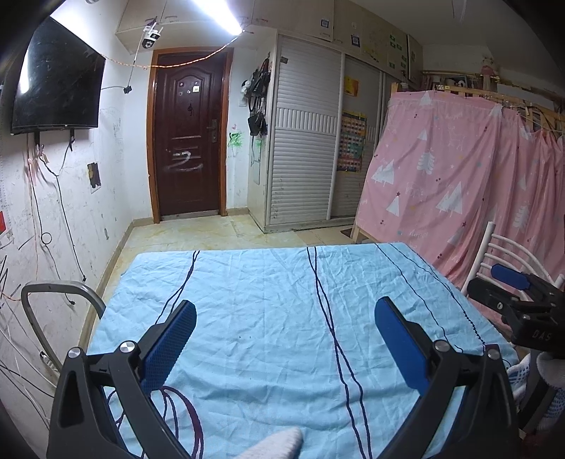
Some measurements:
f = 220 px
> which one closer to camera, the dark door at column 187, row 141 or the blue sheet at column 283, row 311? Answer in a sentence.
From the camera's viewpoint, the closer of the dark door at column 187, row 141 and the blue sheet at column 283, row 311 is the blue sheet.
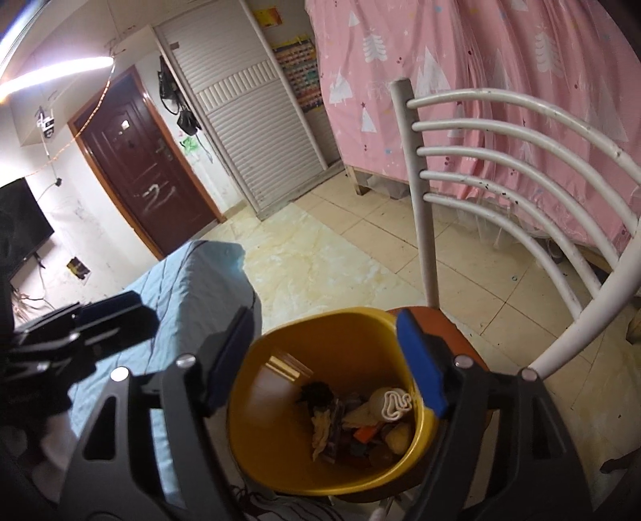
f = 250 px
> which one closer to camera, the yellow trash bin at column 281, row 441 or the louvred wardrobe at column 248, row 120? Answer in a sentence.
From the camera's viewpoint, the closer of the yellow trash bin at column 281, row 441 and the louvred wardrobe at column 248, row 120 is the yellow trash bin.
